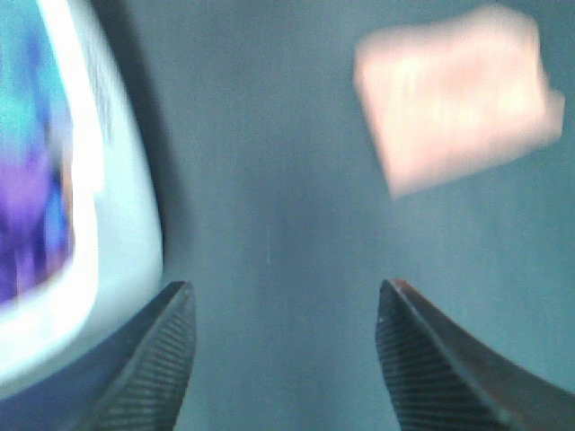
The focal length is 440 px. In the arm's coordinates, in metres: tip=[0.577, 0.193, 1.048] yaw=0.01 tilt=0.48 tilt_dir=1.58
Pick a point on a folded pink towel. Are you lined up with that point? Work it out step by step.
Folded pink towel: at (454, 94)
Going straight down, the gripper lands at: (277, 266)
Gap right in the picture ~ 0.178 m
Gap up in the picture ~ 0.177 m
Picture right, in the arm's axes = (cos(yaw), sin(yaw)) = (cos(0.01), sin(0.01)) = (1.000, 0.010)
Picture up, in the arm's axes = (-sin(yaw), cos(yaw)) = (-0.010, 1.000)
Move = gap right * picture right + gap up * picture up = 0.178 * (1.000, 0.010) + 0.177 * (-0.010, 1.000) = (0.176, 0.179) m
Goal = tip + move = (0.577, 0.193) + (0.176, 0.179) = (0.753, 0.372) m
Length of the move = sqrt(0.176**2 + 0.179**2) = 0.251 m
Lined up (within 0.02 m)? 0.251 >= 0.02, so no
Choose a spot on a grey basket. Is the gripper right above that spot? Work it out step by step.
Grey basket: at (117, 224)
Going straight down, the gripper lands at: (277, 266)
Gap right in the picture ~ -0.114 m
Gap up in the picture ~ 0.032 m
Picture right, in the arm's axes = (cos(yaw), sin(yaw)) = (cos(0.01), sin(0.01)) = (1.000, 0.010)
Picture up, in the arm's axes = (-sin(yaw), cos(yaw)) = (-0.010, 1.000)
Move = gap right * picture right + gap up * picture up = -0.114 * (1.000, 0.010) + 0.032 * (-0.010, 1.000) = (-0.114, 0.031) m
Goal = tip + move = (0.577, 0.193) + (-0.114, 0.031) = (0.463, 0.224) m
Length of the move = sqrt((-0.114)**2 + 0.031**2) = 0.118 m
Lined up (within 0.02 m)? 0.118 >= 0.02, so no
